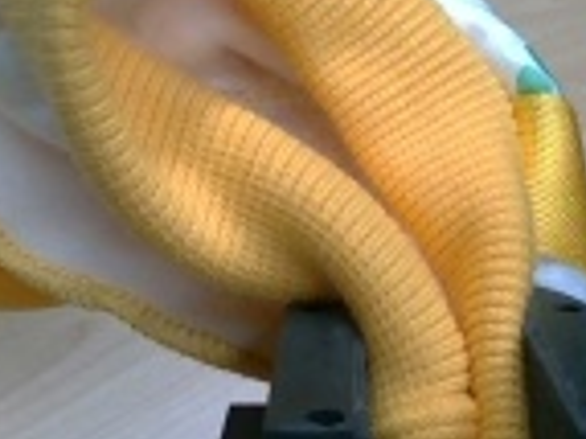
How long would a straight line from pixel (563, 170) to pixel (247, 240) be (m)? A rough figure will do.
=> About 0.05 m.
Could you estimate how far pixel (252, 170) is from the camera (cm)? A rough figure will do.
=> About 10 cm.
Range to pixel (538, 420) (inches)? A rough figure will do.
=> About 3 in.
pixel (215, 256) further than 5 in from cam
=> No.
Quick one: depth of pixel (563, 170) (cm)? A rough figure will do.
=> About 12 cm.
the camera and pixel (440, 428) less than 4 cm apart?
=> No.
